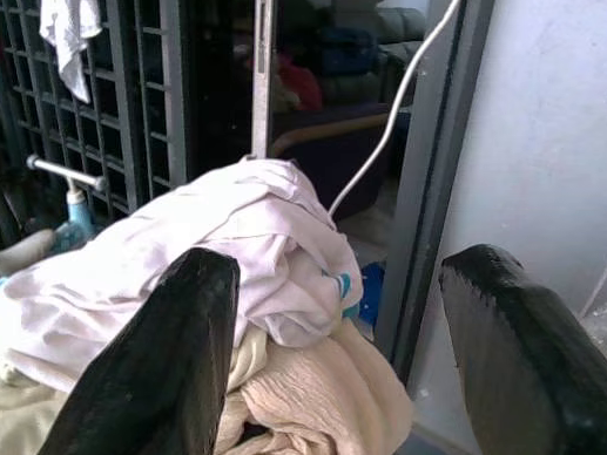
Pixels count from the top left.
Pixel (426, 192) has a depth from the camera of 0.84 meters.
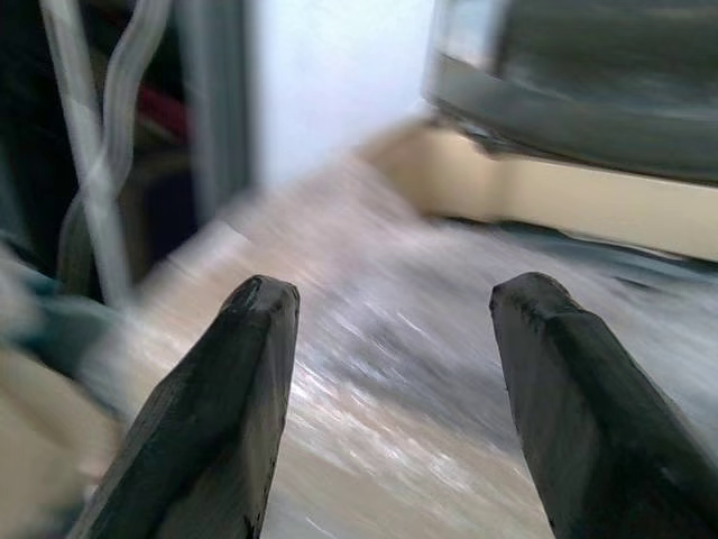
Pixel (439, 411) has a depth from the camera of 0.16 meters.
